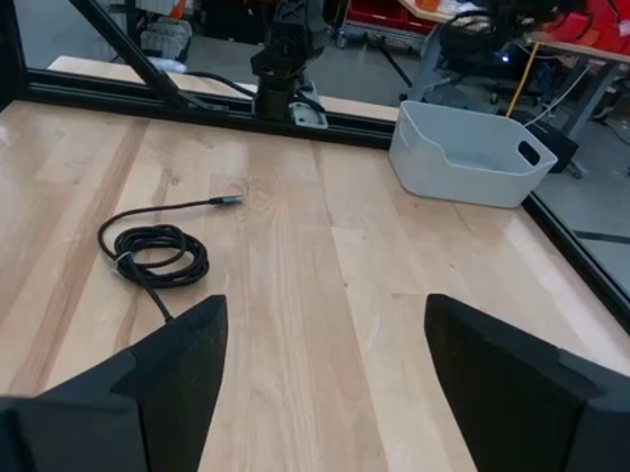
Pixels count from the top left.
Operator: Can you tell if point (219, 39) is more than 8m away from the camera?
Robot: no
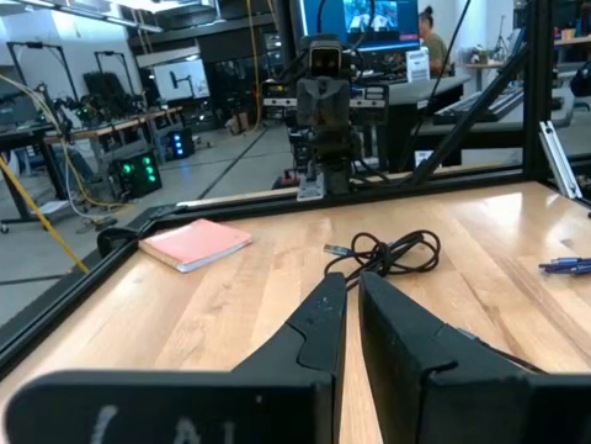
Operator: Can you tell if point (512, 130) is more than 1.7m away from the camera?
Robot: no
